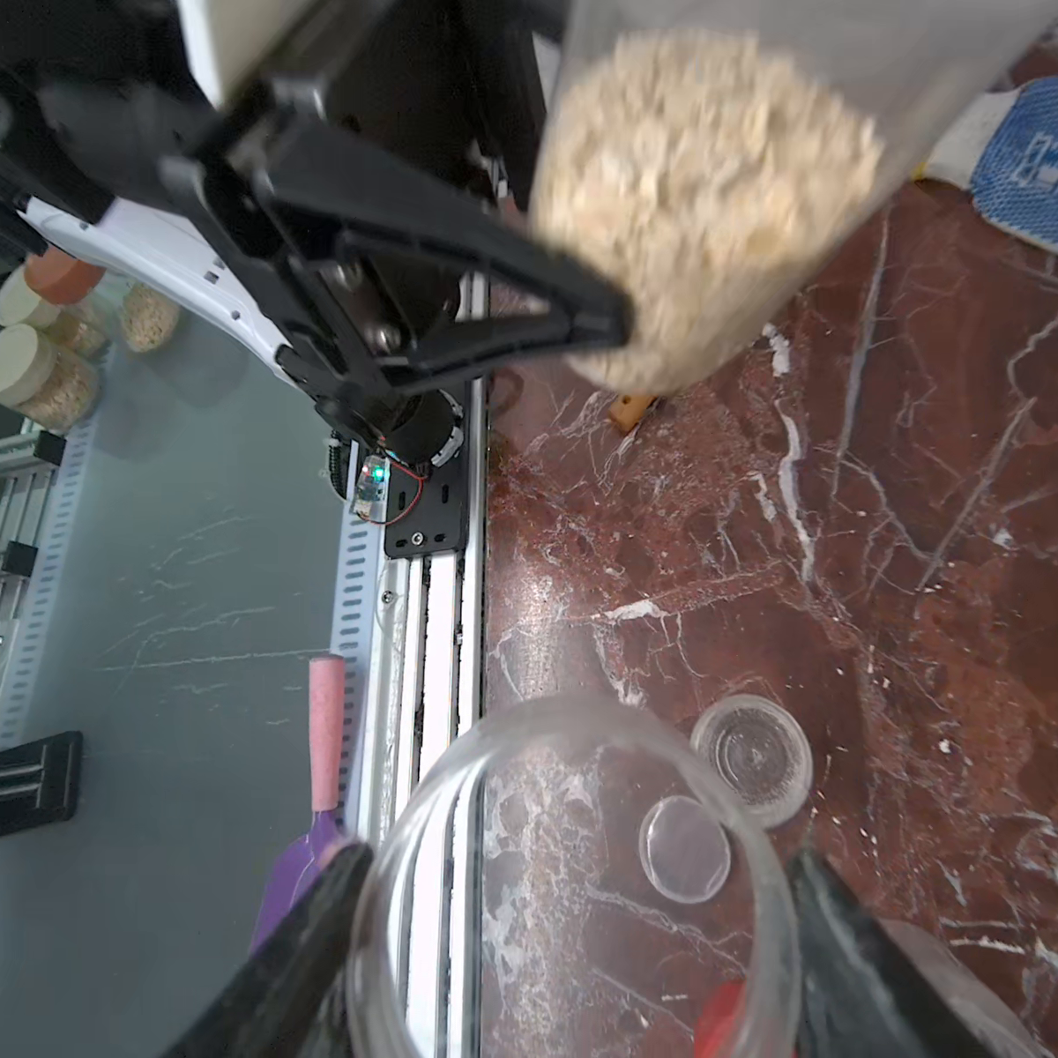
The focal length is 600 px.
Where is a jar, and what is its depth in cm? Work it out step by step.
Pixel: (34, 376)
Edges: (19, 411), (56, 344)
Size in the image = √((56 - 19)² + (411 - 344)²) = 77 px
True size ≈ 7.7 cm
Distance from the camera = focal length · true size / size in the image = 600 · 7.7 / 77 = 60.0 cm
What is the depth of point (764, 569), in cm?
40.0
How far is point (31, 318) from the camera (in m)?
0.620
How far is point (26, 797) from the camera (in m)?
0.503
